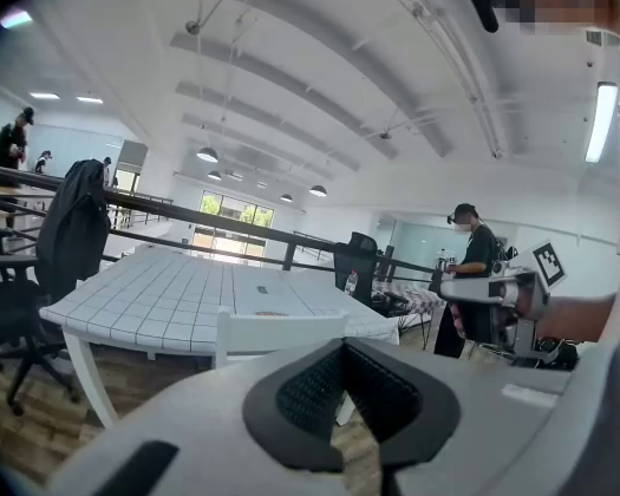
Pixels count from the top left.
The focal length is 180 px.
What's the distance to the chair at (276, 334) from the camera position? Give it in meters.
Looks like 0.437 m.
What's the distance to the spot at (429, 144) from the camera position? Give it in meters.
Looks like 3.004 m.
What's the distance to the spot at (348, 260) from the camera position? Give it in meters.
Looks like 1.498 m.
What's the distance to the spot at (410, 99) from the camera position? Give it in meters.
Looks like 2.248 m.
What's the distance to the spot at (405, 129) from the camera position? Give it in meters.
Looks like 2.929 m.
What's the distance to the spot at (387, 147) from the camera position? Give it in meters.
Looks like 3.785 m.
